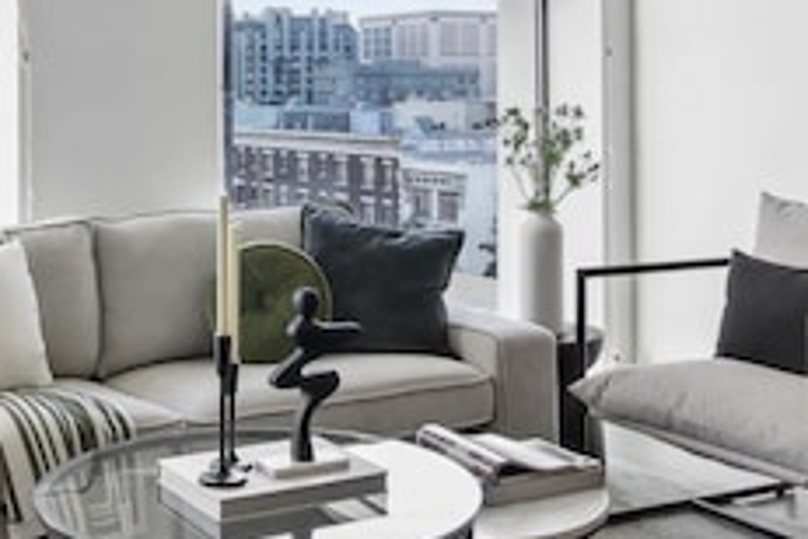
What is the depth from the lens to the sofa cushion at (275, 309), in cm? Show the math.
Edges: (271, 242), (271, 365)
True size across the view: about 32.1 cm
Size in pixels = 365 - 242 = 123 px
Focal length: about 1340 px
Distance = focal length * true size / size in pixels = 1340 * 32.1 / 123 = 349.7 cm
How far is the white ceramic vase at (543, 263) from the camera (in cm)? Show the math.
Edges: (539, 208), (542, 328)
True size across the view: about 38.2 cm
Size in pixels = sqrt((542 - 539)^2 + (328 - 208)^2) = 120 px
Distance = focal length * true size / size in pixels = 1340 * 38.2 / 120 = 426.6 cm
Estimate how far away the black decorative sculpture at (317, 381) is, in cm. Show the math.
Edges: (331, 318), (290, 465)
True size across the view: about 26.8 cm
Size in pixels = sqrt((331 - 290)^2 + (465 - 318)^2) = 153 px
Distance = focal length * true size / size in pixels = 1340 * 26.8 / 153 = 234.7 cm
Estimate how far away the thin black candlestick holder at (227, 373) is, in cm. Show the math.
Edges: (233, 337), (216, 490)
True size across the view: about 27.0 cm
Size in pixels = sqrt((233 - 216)^2 + (490 - 337)^2) = 154 px
Distance = focal length * true size / size in pixels = 1340 * 27.0 / 154 = 234.9 cm
